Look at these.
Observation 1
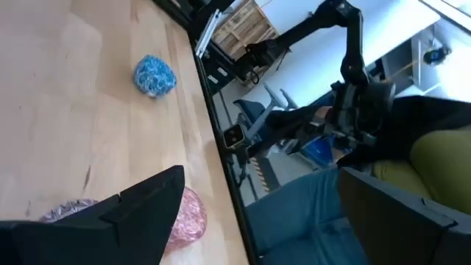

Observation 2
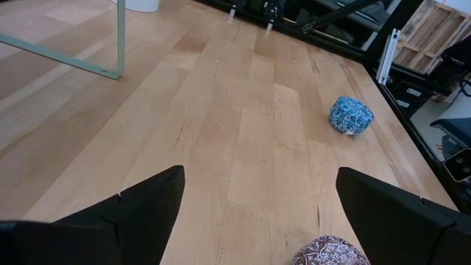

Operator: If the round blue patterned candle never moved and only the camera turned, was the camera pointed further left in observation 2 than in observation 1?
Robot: Yes.
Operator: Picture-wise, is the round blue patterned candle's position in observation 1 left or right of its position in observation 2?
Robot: Left.
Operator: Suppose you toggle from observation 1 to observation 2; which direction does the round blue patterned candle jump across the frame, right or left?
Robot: Right.
